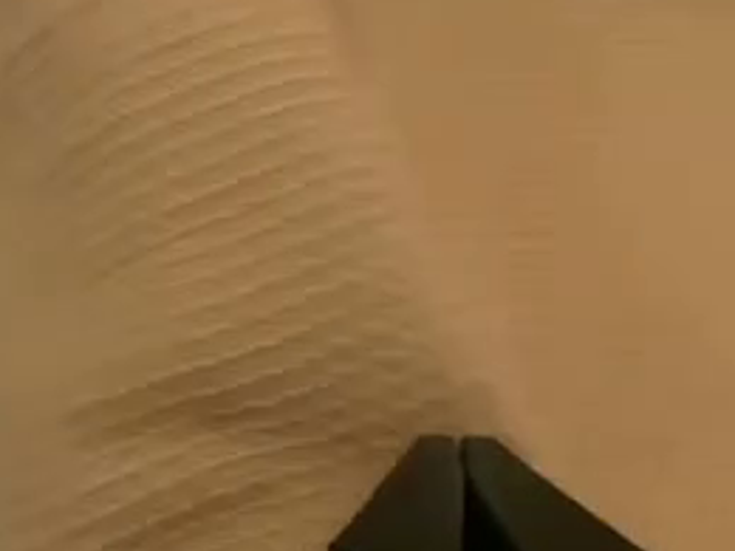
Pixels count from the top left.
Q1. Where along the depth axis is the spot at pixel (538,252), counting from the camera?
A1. 17.6cm

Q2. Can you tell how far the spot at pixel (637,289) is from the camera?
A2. 17.5cm

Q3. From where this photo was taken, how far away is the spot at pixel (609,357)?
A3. 16.8cm

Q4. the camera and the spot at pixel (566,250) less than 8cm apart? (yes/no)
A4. no

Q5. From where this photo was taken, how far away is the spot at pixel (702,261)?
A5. 17.9cm

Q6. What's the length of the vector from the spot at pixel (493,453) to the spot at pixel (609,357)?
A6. 7.7cm

